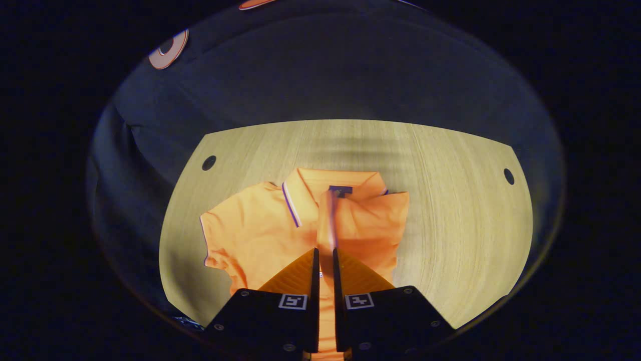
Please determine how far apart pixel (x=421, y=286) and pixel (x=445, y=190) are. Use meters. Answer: approx 0.192 m
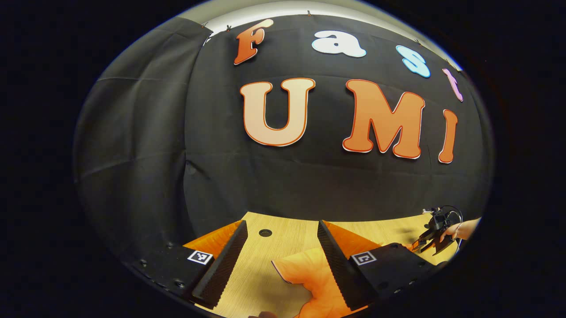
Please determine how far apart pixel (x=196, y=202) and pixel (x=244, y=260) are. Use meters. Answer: approx 0.432 m
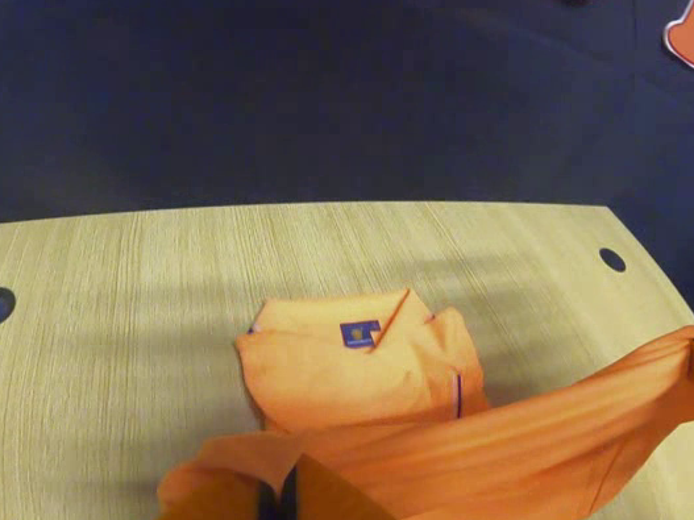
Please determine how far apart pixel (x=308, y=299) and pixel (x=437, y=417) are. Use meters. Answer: approx 0.195 m
